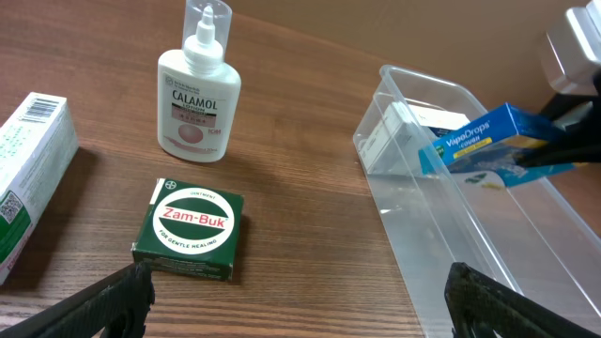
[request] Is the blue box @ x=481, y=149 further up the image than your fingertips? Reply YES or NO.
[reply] YES.
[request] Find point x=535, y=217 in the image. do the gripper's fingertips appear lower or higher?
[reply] The gripper's fingertips are lower in the image.
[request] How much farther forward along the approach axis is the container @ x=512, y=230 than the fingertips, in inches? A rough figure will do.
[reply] 7 in or so.
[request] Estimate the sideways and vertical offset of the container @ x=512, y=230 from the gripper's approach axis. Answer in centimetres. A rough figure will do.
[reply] The gripper should go 21 cm right and 12 cm down.
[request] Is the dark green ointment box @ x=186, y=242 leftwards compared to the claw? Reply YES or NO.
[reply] YES
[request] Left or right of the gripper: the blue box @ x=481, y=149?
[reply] The blue box @ x=481, y=149? right.
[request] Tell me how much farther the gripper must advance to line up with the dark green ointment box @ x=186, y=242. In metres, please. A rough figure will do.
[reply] Approximately 0.09 m.
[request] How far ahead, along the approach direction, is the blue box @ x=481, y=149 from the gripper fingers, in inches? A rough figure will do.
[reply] Approximately 6 in.
